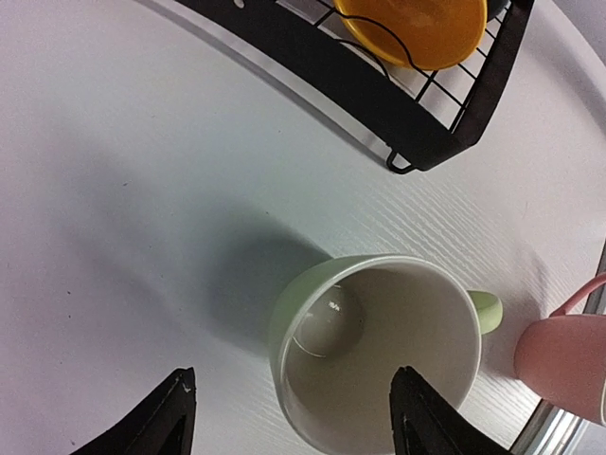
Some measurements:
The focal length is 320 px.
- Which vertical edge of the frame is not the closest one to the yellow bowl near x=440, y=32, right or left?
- left
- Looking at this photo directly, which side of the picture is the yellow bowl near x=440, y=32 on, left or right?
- right
